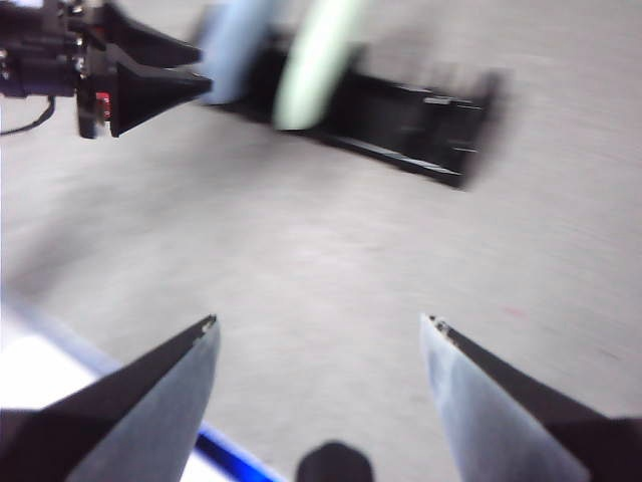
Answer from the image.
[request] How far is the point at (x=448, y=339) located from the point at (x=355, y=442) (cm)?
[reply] approx. 36.8 centimeters
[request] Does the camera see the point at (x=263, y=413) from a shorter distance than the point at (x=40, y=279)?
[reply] yes
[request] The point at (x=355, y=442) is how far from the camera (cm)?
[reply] approx. 44.0 centimeters
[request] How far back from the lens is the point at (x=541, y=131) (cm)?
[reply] approx. 54.8 centimeters
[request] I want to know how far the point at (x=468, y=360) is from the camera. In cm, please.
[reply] approx. 10.3 centimeters
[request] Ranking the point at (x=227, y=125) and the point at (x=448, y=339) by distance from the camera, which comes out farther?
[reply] the point at (x=227, y=125)
